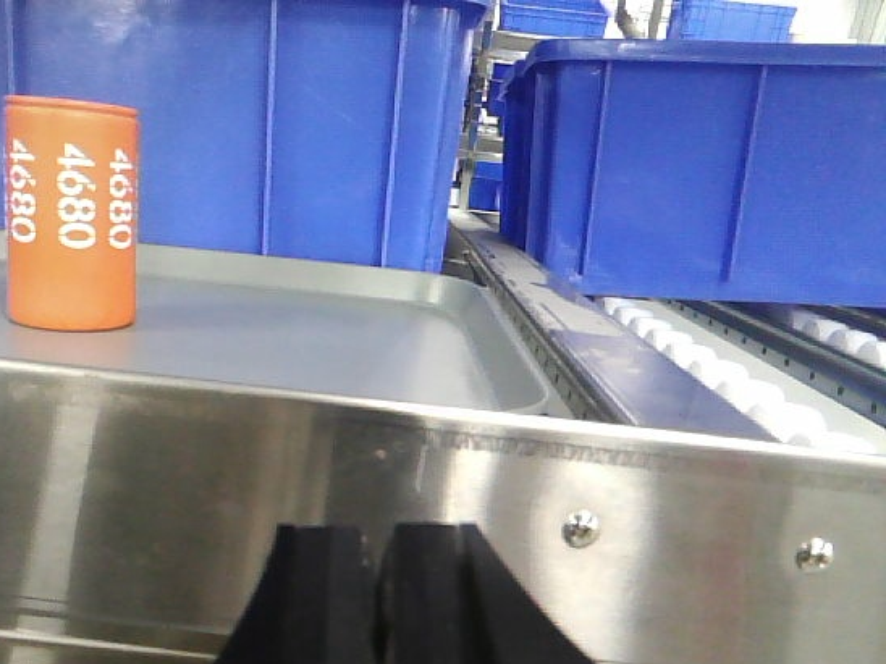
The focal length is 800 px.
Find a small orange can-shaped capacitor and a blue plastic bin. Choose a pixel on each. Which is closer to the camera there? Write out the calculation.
Small orange can-shaped capacitor: at (71, 149), depth: about 27.5 cm
Blue plastic bin: at (704, 170), depth: about 55.5 cm
Compare the depths: 27.5 < 55.5
Closer: small orange can-shaped capacitor
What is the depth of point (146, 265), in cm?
43.3
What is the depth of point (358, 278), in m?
0.43
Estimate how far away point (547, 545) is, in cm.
19.9
